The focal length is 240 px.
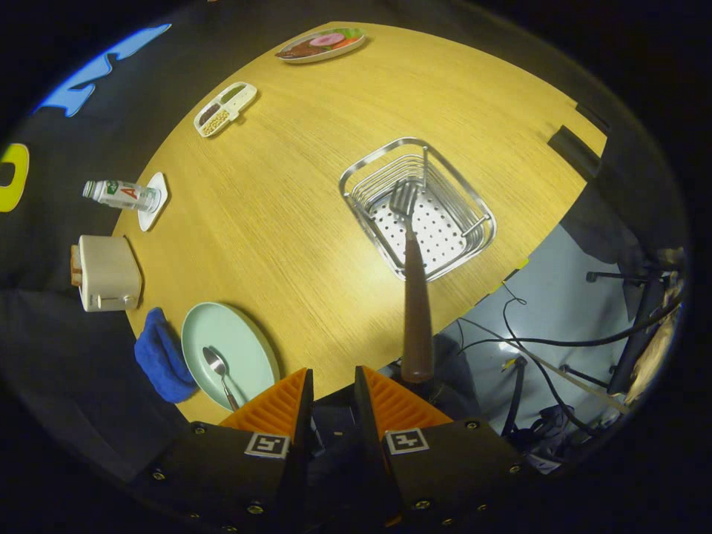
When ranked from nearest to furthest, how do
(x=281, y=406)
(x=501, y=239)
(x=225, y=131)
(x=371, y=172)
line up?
(x=281, y=406), (x=501, y=239), (x=371, y=172), (x=225, y=131)

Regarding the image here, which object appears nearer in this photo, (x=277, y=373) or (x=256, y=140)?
(x=277, y=373)

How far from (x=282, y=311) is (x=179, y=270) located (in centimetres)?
25.1

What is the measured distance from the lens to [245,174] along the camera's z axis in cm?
31.1

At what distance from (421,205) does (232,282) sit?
26.5cm

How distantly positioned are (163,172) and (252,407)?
64.1 centimetres

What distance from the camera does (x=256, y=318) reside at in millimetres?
287

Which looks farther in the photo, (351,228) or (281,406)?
(351,228)

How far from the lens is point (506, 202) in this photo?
0.652 ft

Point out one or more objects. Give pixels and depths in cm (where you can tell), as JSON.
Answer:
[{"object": "wire cutlery holder", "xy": [475, 215]}, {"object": "fork", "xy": [414, 297]}, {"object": "green plate", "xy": [242, 337], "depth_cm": 28.9}, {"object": "bench", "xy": [297, 208], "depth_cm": 27.5}, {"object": "spoon", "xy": [221, 370], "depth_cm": 29.2}]

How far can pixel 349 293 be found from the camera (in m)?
0.248

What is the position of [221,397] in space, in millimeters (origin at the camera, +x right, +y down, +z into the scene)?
(-207, 236, 285)

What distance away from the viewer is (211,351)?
298 millimetres

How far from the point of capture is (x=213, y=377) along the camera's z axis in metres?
0.303

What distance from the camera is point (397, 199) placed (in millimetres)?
221

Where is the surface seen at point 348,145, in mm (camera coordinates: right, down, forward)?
(-6, -166, 257)

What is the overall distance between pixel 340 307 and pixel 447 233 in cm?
13.8

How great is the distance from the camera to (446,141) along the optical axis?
0.219 metres
